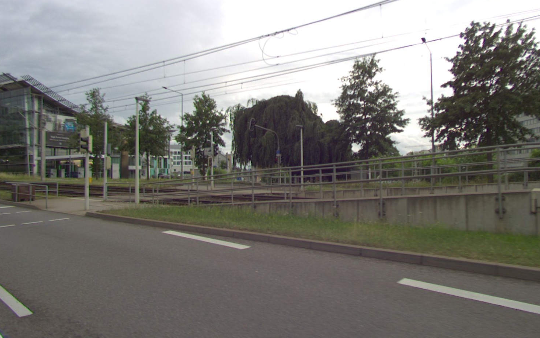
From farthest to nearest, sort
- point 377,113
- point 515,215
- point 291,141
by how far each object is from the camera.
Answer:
point 291,141 > point 377,113 > point 515,215

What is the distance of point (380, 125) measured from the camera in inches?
1241

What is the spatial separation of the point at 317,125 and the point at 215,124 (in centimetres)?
1277

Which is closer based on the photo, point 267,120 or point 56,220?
point 56,220

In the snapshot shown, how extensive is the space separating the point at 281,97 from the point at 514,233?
36.9m

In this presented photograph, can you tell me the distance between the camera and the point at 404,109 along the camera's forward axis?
3081 centimetres

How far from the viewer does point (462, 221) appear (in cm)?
715

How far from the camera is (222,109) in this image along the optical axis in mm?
44483

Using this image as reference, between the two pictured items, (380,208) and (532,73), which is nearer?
(380,208)

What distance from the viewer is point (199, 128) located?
42.7 meters

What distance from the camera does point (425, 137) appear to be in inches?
1152

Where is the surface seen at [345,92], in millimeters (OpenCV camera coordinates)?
(6644, -6490, 31496)

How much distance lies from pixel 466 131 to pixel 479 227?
76.4 feet

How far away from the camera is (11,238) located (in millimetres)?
8826

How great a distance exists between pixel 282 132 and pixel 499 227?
33.4m

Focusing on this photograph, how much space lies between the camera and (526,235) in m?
6.15

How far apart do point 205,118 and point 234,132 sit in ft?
13.8

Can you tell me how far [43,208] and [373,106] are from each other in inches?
980

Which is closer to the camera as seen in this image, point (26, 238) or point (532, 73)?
point (26, 238)

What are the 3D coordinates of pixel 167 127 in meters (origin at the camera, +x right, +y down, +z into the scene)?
(-13.41, -5.35, 48.88)

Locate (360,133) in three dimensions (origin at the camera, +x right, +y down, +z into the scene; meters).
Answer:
(8.56, -3.28, 33.69)

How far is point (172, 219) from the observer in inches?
393

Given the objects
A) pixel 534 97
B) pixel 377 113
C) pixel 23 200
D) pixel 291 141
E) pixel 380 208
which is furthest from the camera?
pixel 291 141
